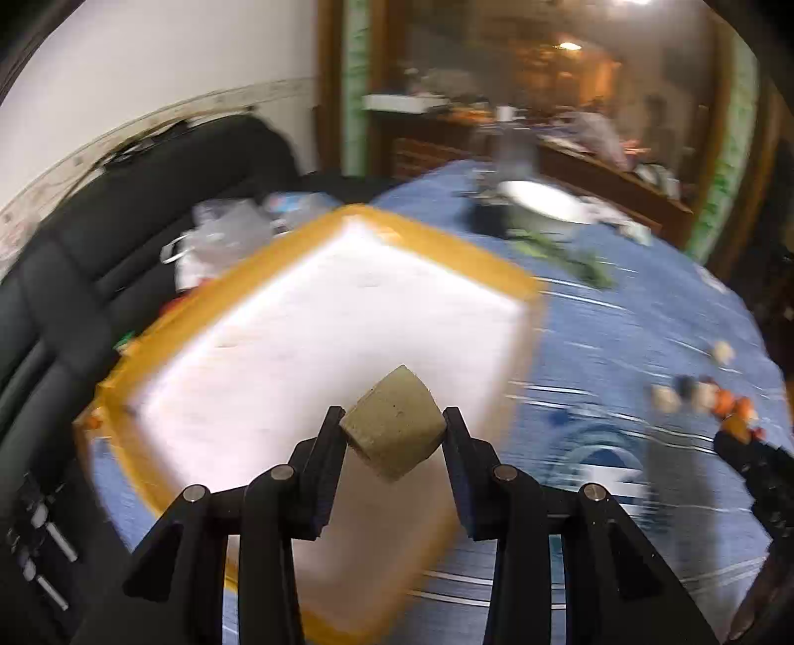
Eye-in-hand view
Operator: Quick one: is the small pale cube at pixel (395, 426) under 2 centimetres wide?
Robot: No.
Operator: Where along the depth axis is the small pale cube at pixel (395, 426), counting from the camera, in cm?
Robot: Approximately 10.1 centimetres.
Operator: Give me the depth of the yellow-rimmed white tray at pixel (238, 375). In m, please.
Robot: Approximately 0.213 metres.
